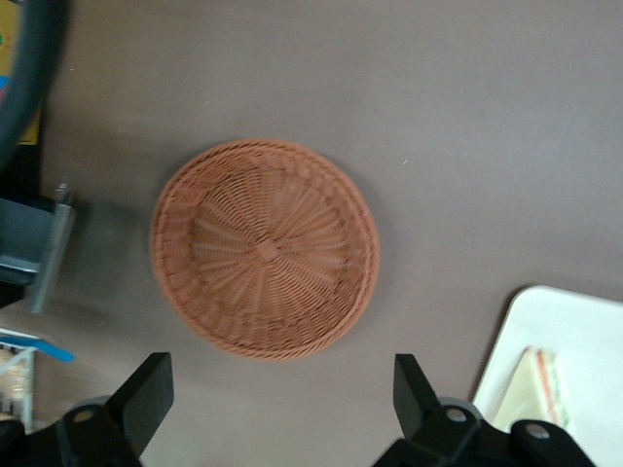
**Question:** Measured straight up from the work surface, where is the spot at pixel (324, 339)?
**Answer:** 5.4 cm

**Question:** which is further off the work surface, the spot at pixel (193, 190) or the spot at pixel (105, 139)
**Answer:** the spot at pixel (193, 190)

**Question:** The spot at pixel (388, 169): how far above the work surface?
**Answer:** 0.0 cm

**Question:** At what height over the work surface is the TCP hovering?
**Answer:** 35.9 cm

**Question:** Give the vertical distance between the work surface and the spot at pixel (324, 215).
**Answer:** 1.6 cm

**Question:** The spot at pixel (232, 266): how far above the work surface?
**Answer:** 1.5 cm

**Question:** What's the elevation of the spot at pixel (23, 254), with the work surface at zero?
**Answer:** 6.2 cm

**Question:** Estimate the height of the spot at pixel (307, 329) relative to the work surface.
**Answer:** 3.2 cm

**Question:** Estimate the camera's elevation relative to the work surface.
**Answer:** 50.2 cm

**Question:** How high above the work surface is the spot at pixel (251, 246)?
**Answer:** 1.7 cm

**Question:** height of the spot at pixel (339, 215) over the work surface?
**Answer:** 1.7 cm

